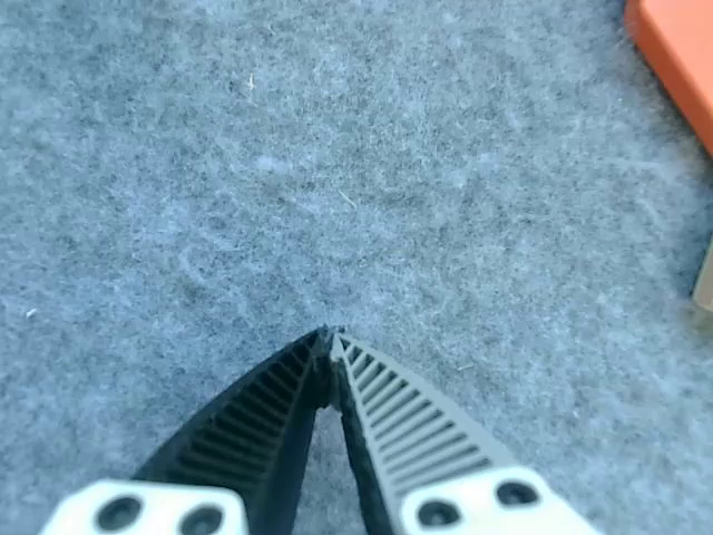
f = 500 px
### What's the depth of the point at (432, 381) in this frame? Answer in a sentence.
The depth of the point at (432, 381) is 13.0 centimetres.

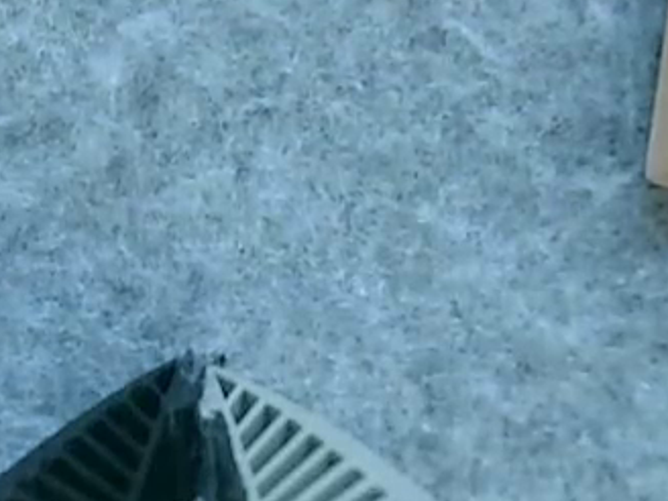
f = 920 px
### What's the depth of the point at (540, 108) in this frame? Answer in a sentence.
The depth of the point at (540, 108) is 13.5 centimetres.

